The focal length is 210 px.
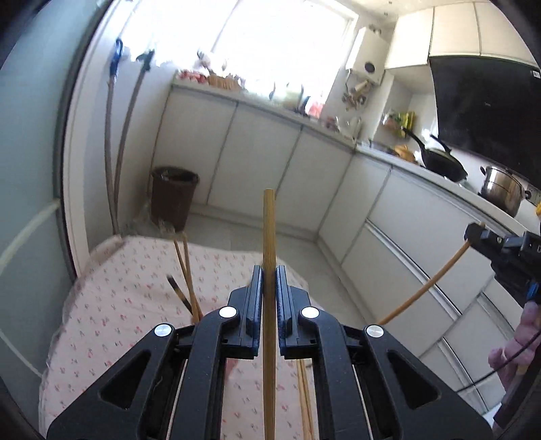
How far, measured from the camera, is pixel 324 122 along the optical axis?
1315mm

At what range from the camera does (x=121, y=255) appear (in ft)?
1.41

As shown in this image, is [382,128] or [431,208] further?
[382,128]

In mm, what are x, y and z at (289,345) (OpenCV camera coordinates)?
(7, 46, 67)

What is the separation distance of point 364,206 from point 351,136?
0.70 m

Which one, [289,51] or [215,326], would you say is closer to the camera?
[215,326]

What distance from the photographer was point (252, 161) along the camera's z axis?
118.6 cm

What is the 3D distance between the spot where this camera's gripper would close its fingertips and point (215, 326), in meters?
0.06

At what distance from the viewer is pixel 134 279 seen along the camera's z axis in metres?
0.39

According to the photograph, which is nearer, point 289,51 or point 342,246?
point 342,246

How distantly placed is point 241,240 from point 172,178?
1.773ft

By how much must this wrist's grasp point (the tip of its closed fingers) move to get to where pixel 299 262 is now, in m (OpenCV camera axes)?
(0.173, 0.216, 1.102)

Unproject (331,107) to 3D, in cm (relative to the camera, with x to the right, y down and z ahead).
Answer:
(53.9, -100.4, 159.7)

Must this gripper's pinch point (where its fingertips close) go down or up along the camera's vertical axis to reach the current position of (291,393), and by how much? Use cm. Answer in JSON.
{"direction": "down", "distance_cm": 28.3}

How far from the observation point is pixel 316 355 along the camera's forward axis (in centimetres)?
6.5

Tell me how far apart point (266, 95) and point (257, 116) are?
647 mm

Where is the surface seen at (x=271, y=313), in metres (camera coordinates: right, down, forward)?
(0.000, 0.056, 0.117)

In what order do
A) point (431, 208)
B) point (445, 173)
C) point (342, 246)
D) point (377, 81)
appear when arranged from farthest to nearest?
point (377, 81), point (342, 246), point (445, 173), point (431, 208)

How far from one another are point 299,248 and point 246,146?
0.74 meters

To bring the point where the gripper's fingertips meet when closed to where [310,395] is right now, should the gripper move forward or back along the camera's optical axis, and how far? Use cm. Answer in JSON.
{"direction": "forward", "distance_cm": 15.8}

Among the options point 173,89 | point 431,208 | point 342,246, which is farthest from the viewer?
point 342,246

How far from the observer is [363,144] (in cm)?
135.3

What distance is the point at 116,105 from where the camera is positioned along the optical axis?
458 mm

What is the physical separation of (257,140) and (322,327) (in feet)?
3.86

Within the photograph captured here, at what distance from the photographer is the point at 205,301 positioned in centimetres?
42.0

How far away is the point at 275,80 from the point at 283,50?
343mm

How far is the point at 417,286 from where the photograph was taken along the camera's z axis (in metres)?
0.66
